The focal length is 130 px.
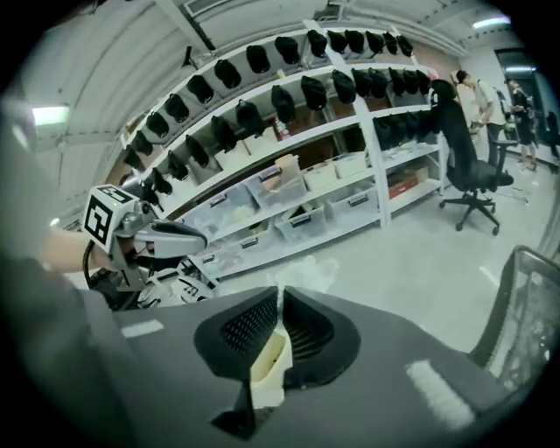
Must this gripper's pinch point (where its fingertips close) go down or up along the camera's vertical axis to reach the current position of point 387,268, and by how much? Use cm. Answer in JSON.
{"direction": "down", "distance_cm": 27.2}

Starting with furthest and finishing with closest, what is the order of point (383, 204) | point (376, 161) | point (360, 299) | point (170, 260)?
point (383, 204)
point (376, 161)
point (360, 299)
point (170, 260)

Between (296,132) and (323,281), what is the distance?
154.2 centimetres

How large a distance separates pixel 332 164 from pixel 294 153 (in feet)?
2.198

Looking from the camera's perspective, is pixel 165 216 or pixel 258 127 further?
pixel 165 216

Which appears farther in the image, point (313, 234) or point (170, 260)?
point (313, 234)

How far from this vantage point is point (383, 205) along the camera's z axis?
1005mm

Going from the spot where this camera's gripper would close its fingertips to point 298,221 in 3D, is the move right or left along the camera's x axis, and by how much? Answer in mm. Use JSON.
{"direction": "right", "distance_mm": 140}

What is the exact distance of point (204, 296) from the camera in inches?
44.02

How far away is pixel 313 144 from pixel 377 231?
1162 mm

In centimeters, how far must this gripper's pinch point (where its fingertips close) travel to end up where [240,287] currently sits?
141.6

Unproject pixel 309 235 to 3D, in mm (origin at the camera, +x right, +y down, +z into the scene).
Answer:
(242, 107, 1159)

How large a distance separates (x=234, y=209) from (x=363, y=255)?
115.2 centimetres

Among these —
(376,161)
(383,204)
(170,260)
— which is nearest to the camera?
(170,260)

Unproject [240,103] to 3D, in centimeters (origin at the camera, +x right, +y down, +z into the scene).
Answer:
(-27.4, -78.5, 66.2)

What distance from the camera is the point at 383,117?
0.707 meters

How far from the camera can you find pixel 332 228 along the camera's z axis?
3.782 feet

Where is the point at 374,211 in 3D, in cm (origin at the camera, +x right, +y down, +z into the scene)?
(82.1, -11.2, 103.8)

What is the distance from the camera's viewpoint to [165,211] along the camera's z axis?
3.387ft

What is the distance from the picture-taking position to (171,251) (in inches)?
6.09

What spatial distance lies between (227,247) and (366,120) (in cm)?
157.3

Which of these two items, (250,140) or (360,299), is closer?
(360,299)

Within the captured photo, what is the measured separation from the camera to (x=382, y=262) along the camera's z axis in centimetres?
84.8

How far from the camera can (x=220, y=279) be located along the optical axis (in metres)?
1.528

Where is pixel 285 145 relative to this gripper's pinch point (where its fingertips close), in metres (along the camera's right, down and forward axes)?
(0.031, -0.590, 0.721)

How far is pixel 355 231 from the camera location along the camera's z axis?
1.265m

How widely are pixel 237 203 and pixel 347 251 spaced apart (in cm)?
105.4
